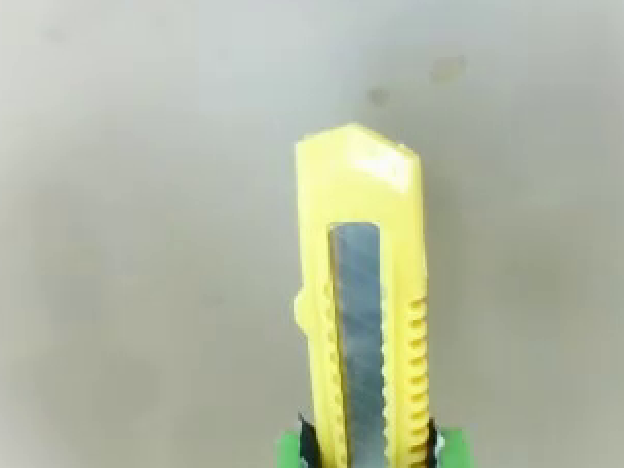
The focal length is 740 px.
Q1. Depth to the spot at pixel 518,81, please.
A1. 21.9 centimetres

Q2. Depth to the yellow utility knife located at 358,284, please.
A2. 12.4 centimetres

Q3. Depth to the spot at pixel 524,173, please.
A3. 22.8 centimetres

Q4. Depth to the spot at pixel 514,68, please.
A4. 21.8 centimetres

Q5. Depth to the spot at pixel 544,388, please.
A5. 25.1 centimetres

